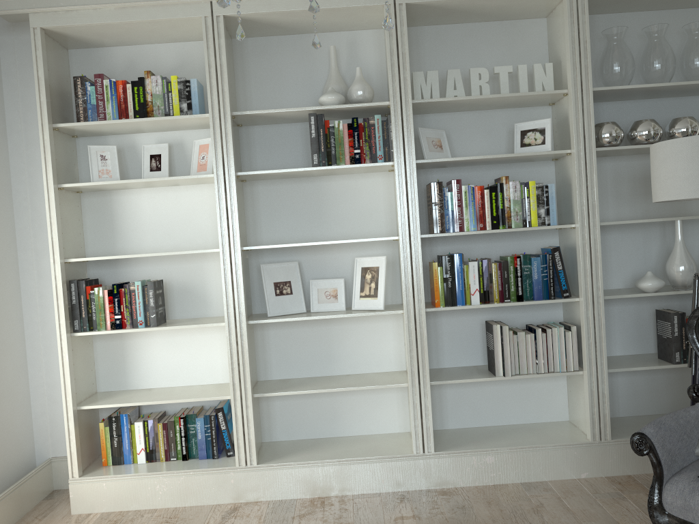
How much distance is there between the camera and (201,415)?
350cm

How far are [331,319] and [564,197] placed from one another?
1546 millimetres

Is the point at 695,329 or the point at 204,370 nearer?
the point at 695,329

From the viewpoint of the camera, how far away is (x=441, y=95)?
3.62 m

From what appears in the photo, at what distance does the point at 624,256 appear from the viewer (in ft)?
12.0

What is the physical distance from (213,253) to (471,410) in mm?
1831

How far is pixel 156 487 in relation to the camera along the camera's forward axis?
3297 mm

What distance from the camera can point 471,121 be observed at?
3.63 m

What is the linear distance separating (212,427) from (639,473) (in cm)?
238

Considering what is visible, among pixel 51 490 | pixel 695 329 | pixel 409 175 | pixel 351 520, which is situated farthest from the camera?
pixel 51 490

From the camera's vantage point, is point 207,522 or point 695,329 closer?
point 695,329

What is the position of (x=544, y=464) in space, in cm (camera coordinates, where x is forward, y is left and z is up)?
(331, -107, -111)

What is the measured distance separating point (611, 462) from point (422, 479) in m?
1.04

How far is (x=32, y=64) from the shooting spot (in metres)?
3.59

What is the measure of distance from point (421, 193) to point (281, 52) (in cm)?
118

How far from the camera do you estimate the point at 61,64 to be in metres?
3.48

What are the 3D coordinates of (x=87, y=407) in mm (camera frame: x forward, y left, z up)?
(3335, 1442, -803)

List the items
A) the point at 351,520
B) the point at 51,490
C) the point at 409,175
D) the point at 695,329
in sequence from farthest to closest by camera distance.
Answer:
the point at 51,490
the point at 409,175
the point at 351,520
the point at 695,329

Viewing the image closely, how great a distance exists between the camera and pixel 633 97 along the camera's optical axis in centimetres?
355

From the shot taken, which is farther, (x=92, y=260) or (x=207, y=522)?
(x=92, y=260)

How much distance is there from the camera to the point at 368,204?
143 inches

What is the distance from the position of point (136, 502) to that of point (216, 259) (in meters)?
1.41

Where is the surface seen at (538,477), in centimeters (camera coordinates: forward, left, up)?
(331, -103, -118)
